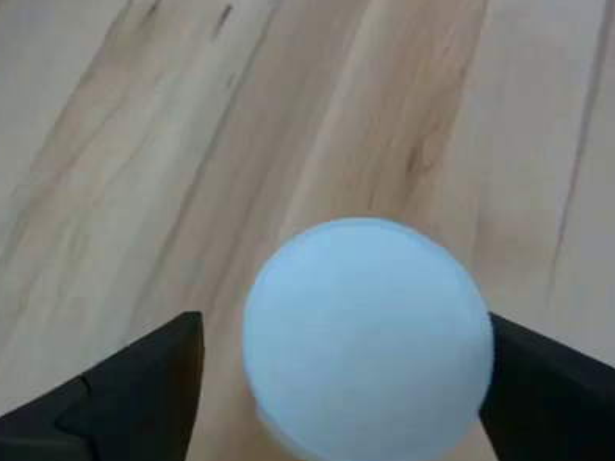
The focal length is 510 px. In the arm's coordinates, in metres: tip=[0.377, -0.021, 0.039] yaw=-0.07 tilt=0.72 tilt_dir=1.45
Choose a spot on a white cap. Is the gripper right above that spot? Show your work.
White cap: pixel (366, 343)
Going straight down, the gripper lands at: (332, 333)
Offset right in the image ≈ 0.003 m
Offset up in the image ≈ -0.005 m
Image right, in the arm's axes = (cos(yaw), sin(yaw)) = (cos(-0.07), sin(-0.07)) = (0.998, -0.070)
Image up, in the arm's axes = (-sin(yaw), cos(yaw)) = (0.070, 0.998)
Move = offset right × image right + offset up × image up = 0.003 × (0.998, -0.070) + (-0.005) × (0.070, 0.998) = (0.003, -0.005) m
New position = tip + move = (0.377, -0.021) + (0.003, -0.005) = (0.380, -0.026) m
Length of the move = √(0.003² + (-0.005)²) = 0.006 m
Lined up (within 0.02 m)? 0.006 < 0.02, so yes
